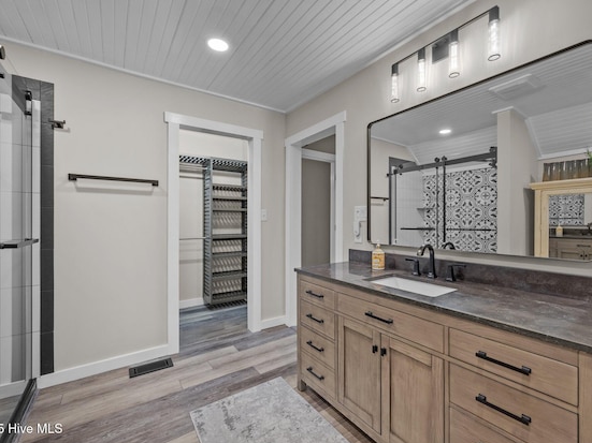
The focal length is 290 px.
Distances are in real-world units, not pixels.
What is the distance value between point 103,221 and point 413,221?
2480mm

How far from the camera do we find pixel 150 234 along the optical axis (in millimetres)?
2696

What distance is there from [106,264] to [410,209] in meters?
2.49

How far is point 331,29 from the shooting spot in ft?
6.31

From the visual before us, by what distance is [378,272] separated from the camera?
6.69 ft

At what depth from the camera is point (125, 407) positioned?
203 centimetres

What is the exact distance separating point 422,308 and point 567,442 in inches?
22.8

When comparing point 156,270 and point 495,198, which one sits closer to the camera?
point 495,198

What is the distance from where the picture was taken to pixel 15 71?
86.4 inches

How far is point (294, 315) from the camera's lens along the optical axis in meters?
3.43

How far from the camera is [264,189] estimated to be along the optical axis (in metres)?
3.33

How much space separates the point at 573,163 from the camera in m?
1.32

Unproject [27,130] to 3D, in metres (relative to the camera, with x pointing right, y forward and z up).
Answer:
(-1.86, 2.12, 0.64)

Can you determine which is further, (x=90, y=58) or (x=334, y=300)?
(x=90, y=58)

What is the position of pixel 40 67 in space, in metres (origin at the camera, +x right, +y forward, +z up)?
(-1.90, 2.26, 1.16)

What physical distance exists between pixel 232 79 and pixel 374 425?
9.28 ft

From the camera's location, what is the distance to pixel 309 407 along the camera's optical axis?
76.7 inches

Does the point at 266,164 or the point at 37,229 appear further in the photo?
the point at 266,164

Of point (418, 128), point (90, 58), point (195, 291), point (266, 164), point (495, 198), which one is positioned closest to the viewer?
point (495, 198)

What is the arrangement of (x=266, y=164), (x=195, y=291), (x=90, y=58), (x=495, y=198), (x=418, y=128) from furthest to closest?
(x=195, y=291)
(x=266, y=164)
(x=90, y=58)
(x=418, y=128)
(x=495, y=198)

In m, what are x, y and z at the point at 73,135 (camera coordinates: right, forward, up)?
(-1.74, 2.37, 0.68)

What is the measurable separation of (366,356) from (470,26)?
201cm

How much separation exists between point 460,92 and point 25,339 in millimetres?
3273
